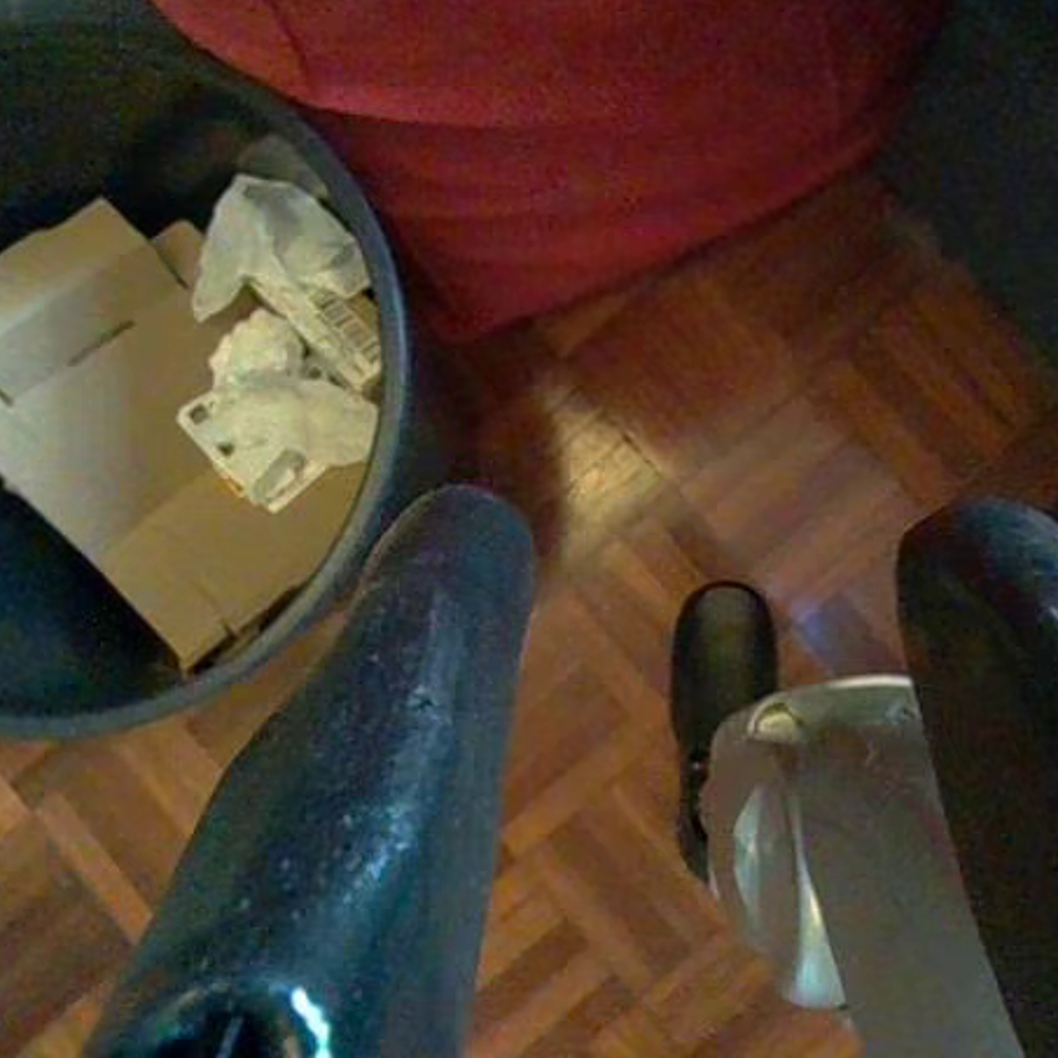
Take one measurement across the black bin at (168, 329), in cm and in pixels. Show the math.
Real span: about 28.7 cm
Edges: (168, 43), (168, 713)
Span in pixels = 713 - 43 = 670 px
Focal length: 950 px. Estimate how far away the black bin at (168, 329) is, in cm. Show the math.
Depth = focal length * real span / span in pixels = 950 * 28.7 / 670 = 40.7 cm
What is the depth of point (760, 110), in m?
0.509
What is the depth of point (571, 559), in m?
0.647
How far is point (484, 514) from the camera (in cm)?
9.5
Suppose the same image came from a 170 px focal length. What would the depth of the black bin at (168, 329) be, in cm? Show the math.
Depth = focal length * real span / span in pixels = 170 * 28.7 / 670 = 7.3 cm
